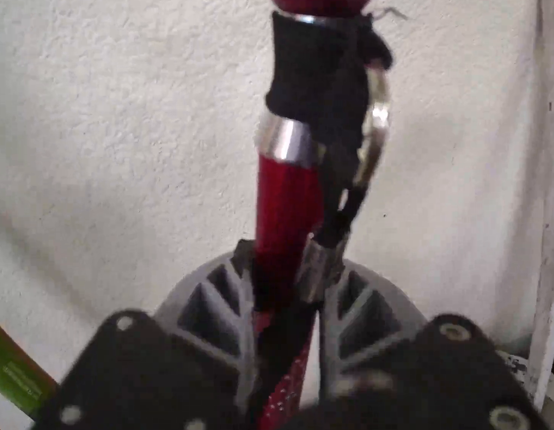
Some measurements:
How much further from the lens than the spot at x=372, y=318 is the spot at x=126, y=301 in m? A rough figure will do.
=> 0.22 m.
which one is more distant the spot at x=201, y=80 or the spot at x=197, y=215
=> The spot at x=197, y=215.
Can you estimate how far the spot at x=201, y=80 is from the spot at x=372, y=318 in m? A rough figure will do.
=> 0.18 m.
What distance separates the spot at x=117, y=43 from the camera in m? A rough figure will do.
=> 0.19 m.
what is distance between the spot at x=436, y=21 and the spot at x=126, y=301
(Unit: m) A rough figure will do.
=> 0.33 m.
Find the depth of the spot at x=503, y=61. (Unit: m) A rough figure will do.
=> 0.26 m.
